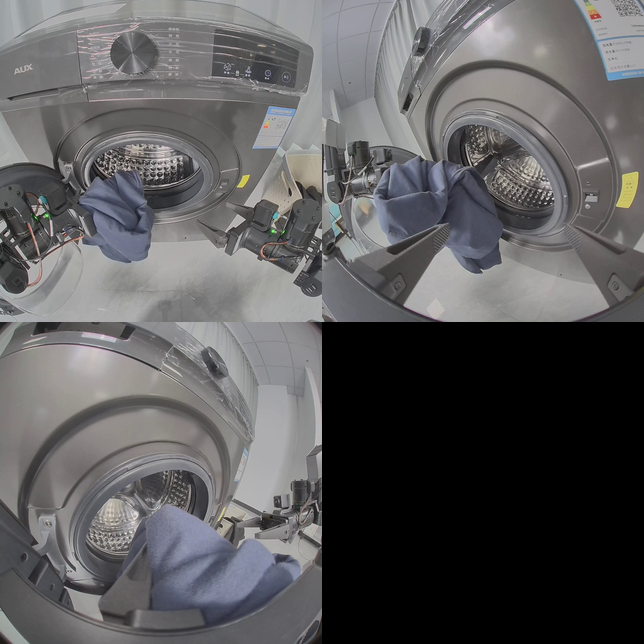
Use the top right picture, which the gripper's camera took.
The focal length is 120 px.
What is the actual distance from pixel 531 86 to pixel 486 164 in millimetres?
463

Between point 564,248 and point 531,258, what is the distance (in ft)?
0.618

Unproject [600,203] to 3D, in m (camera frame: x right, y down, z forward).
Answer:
(0.155, 0.059, 0.116)

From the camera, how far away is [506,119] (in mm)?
157

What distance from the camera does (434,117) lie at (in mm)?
283

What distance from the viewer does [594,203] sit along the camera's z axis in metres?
0.123

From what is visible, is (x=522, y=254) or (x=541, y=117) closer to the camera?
(x=541, y=117)

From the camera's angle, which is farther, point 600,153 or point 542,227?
point 542,227

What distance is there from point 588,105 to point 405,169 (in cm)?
27.7

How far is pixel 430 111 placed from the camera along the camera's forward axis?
280mm

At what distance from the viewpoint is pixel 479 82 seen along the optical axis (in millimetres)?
157

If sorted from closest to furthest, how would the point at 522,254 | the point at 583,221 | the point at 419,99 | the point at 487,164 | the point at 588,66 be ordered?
the point at 588,66 < the point at 583,221 < the point at 419,99 < the point at 522,254 < the point at 487,164

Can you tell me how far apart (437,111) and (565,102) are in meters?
0.254

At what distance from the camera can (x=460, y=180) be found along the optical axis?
0.231 m

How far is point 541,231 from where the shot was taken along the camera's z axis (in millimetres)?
230

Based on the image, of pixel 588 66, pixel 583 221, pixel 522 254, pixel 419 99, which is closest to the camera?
pixel 588 66

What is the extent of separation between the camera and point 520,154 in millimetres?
533

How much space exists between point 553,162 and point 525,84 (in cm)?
10.1

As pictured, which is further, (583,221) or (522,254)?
(522,254)

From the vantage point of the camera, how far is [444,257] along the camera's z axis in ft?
2.144

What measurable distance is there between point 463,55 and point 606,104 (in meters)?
0.182

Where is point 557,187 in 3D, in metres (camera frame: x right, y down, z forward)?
(0.104, 0.038, 0.152)

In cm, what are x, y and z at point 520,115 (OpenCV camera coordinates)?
(4.6, -5.8, 14.6)
